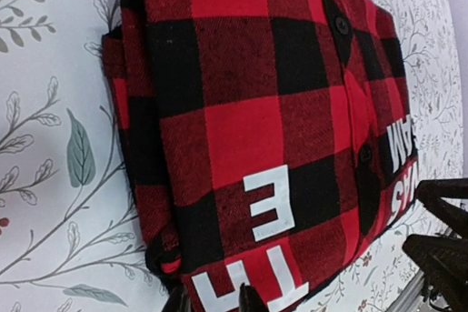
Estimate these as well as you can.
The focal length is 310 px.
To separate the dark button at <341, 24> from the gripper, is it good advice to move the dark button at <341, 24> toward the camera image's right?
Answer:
yes
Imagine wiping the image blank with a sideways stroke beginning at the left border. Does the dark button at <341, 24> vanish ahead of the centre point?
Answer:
no
